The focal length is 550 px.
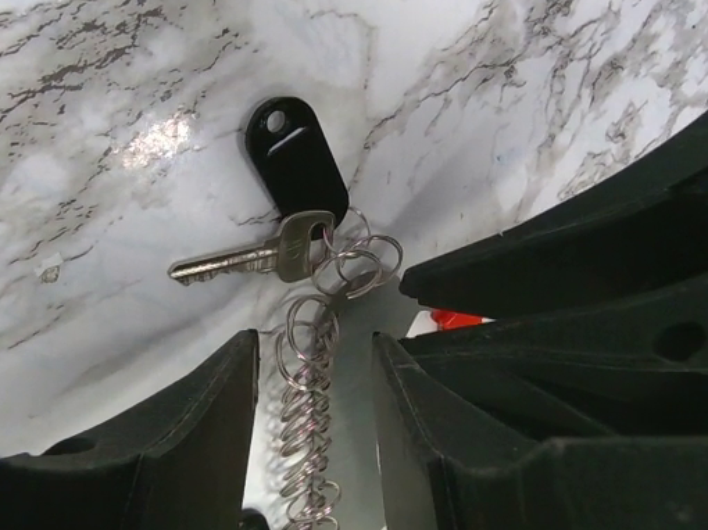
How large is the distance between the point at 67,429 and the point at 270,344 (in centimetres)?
6.4

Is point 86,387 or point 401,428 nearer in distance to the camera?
point 401,428

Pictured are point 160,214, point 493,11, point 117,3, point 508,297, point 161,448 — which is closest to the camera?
point 161,448

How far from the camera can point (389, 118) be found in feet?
0.584

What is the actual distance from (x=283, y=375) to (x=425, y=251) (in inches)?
2.87

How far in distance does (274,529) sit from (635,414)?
151mm

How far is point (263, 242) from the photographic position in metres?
0.161

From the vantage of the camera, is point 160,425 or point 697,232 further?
point 697,232

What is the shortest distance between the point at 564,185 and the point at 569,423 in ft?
0.493

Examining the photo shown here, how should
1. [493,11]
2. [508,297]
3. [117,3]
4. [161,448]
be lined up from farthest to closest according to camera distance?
[493,11]
[508,297]
[117,3]
[161,448]

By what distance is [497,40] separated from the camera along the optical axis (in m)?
0.197

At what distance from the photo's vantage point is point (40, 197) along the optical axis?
0.121m

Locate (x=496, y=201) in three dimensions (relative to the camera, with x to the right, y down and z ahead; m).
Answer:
(0.060, -0.026, 0.231)

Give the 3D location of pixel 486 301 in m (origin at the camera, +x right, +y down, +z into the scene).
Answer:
(0.041, 0.012, 0.171)

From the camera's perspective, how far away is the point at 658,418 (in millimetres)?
121

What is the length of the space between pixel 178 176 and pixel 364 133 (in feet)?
0.204

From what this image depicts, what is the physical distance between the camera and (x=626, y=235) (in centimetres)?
13.8

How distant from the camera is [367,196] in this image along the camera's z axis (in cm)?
18.4

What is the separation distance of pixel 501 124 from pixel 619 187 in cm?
8.5

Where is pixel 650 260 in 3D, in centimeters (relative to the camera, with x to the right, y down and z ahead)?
(7.7, -0.1, 14.3)

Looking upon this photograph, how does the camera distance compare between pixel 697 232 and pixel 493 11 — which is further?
pixel 493 11

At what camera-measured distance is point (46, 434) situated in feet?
0.463

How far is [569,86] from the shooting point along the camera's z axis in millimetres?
235
